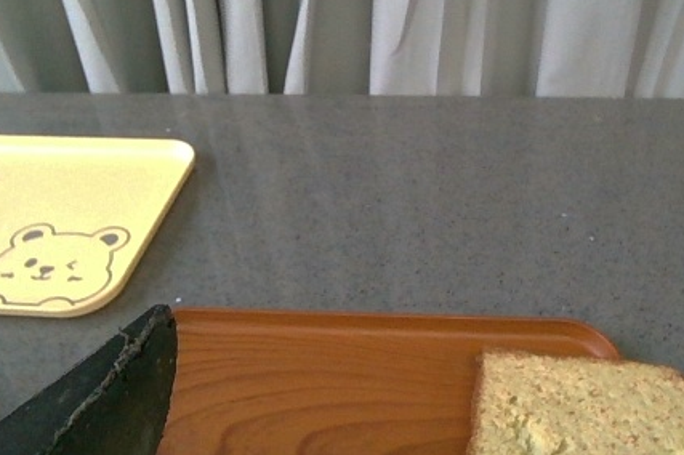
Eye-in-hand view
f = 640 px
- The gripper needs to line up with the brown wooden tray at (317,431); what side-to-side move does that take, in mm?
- My estimate is 47 millimeters to the left.
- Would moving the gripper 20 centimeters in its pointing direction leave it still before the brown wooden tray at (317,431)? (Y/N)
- N
